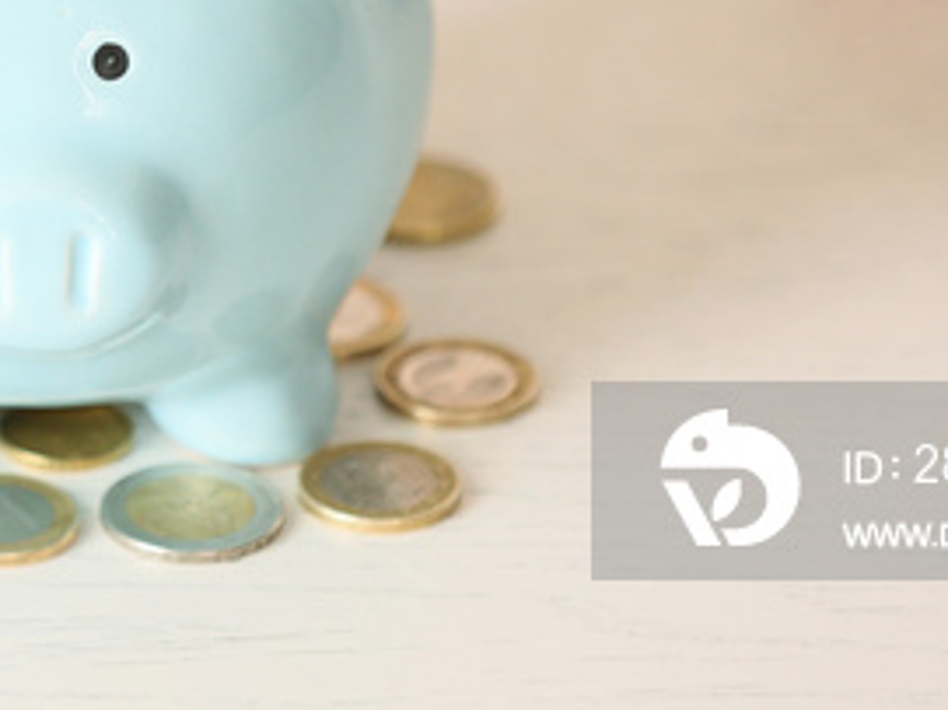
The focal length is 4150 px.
the depth at point (631, 131)? Roughly is fine. Don't use digits. -> Seventy centimetres
Quick one: depth of the piggy bank at (40, 43)? Roughly is fine. Don't use digits. -> Fifty-six centimetres
Could you figure out which of the gold coin at (379, 487) and point (823, 106) is farther away? -> Point (823, 106)
What depth does the camera see the coin on table at (190, 512) at? Roughly is fine. Don't use digits. -> Fifty-nine centimetres
What is the depth value of point (250, 403)? Roughly is fine. Don't use digits. -> Sixty centimetres
What's the length of the vector from the gold coin at (379, 487) to the piggy bank at (40, 43)? Roughly is fine. Don't use digits. -> Nine centimetres
For this image, determine the depth of point (421, 445). Roughly is fine. Don't use digits. -> Sixty-one centimetres
